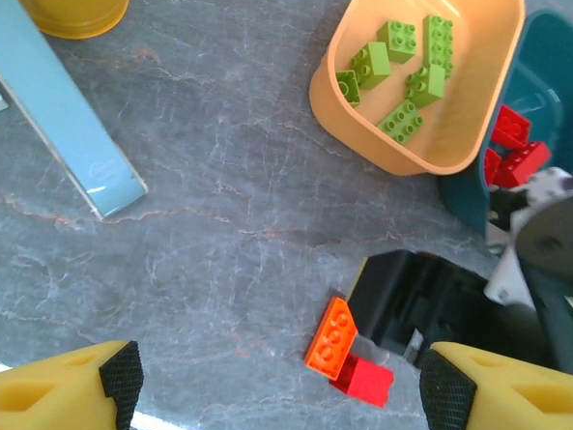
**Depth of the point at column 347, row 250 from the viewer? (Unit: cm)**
35.7 centimetres

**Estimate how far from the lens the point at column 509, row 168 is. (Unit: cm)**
40.6 centimetres

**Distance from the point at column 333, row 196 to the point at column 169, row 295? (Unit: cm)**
17.0 centimetres

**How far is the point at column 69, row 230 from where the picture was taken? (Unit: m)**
0.274 metres

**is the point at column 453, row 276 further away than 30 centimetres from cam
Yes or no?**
no

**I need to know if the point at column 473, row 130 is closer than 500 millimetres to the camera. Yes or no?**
yes

